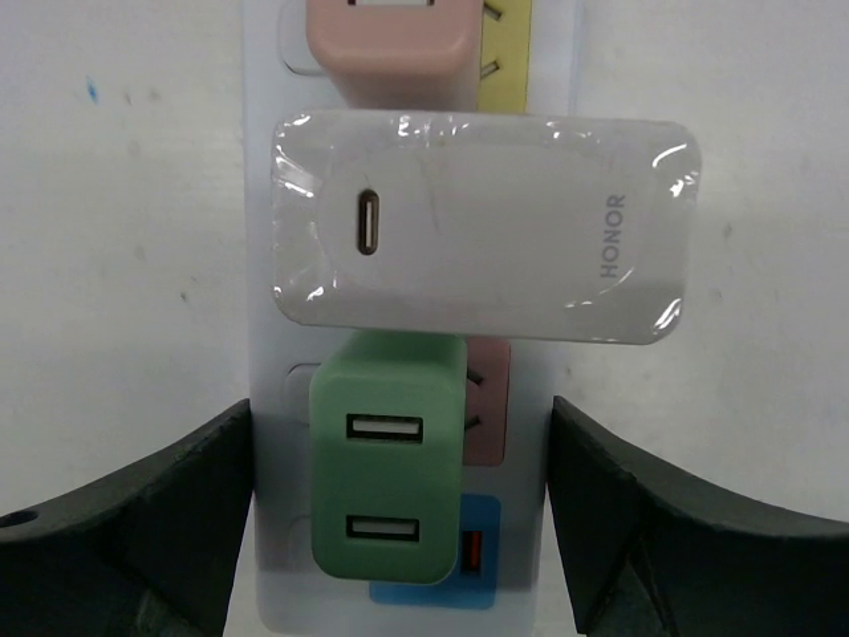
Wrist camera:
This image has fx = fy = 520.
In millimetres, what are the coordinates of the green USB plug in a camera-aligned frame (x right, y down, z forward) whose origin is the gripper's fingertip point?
(0, -11, -57)
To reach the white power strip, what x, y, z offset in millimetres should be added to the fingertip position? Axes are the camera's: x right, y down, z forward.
(-26, 48, -15)
